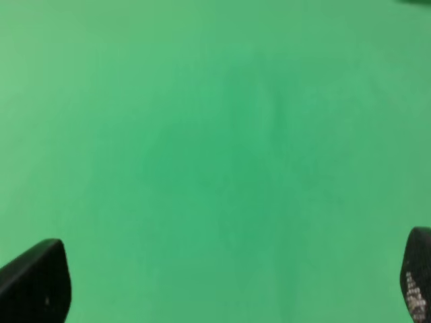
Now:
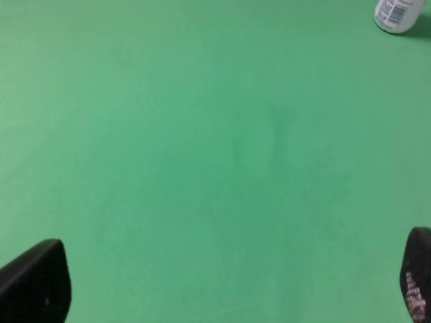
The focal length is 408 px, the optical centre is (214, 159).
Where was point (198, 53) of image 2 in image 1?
[194, 23]
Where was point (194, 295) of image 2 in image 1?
[191, 276]
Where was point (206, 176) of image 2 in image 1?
[202, 154]
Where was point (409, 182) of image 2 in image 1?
[410, 160]
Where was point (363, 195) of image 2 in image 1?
[363, 174]
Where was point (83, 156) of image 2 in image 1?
[75, 133]
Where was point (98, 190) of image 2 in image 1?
[91, 169]
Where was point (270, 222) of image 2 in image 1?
[268, 202]
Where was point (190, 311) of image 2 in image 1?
[187, 292]
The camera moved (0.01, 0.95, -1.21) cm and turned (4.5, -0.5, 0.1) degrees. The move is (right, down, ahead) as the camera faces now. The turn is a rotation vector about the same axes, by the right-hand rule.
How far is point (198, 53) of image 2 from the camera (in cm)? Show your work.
In image 1: (194, 23)
Lens distortion: small
With the camera's turn undone = (194, 23) rotated by (-4.5, 0.5, -0.1) degrees = (198, 58)
Shift in y = 58 - 53 = 5 px, too small to triangulate
Depth ≈ 50.7 cm
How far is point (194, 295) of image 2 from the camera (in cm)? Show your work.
In image 1: (191, 276)
Lens distortion: small
With the camera's turn undone = (191, 276) rotated by (-4.5, 0.5, -0.1) degrees = (194, 312)
Shift in y = 312 - 295 = 17 px
Pixels from centre = 312 - 159 = 153 px
Depth = (focal length × move down - pixels from centre × move ahead) / shift = (408 × 0.95 - 153 × (-1.21)) / 17 = (387.6 - (-185.13)) / 17 = 572.73 / 17 = 33.7 cm
